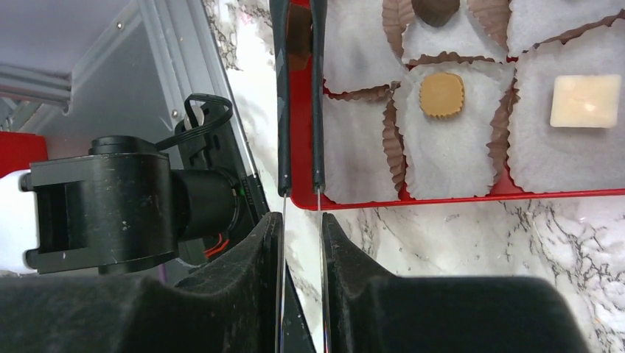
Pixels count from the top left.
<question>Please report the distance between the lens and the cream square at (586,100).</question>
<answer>about 16.4 cm</answer>
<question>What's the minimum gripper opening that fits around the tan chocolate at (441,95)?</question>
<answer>about 2.6 cm</answer>
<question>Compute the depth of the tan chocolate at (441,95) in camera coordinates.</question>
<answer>about 19.9 cm</answer>
